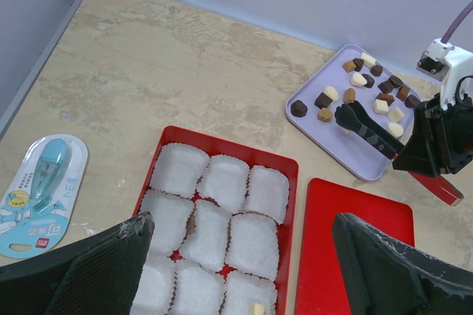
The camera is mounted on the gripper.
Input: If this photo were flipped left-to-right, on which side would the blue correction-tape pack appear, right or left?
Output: right
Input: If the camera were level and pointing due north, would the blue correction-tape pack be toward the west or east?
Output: west
